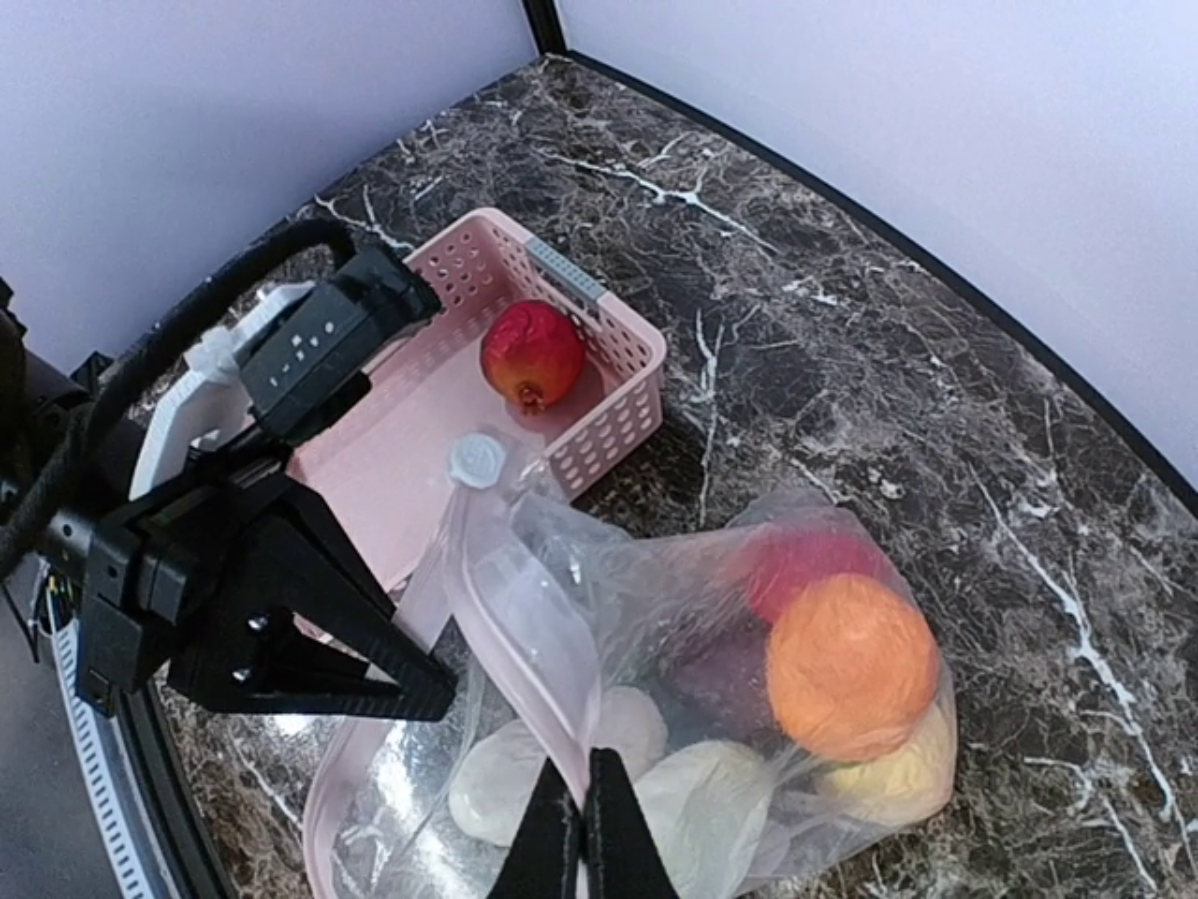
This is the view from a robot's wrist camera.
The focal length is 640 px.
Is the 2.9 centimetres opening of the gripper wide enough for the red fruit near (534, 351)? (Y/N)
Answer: N
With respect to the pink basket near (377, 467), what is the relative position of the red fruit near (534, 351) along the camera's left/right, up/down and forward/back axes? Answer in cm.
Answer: 12.3 centimetres to the right, 7.6 centimetres up, 5.5 centimetres back
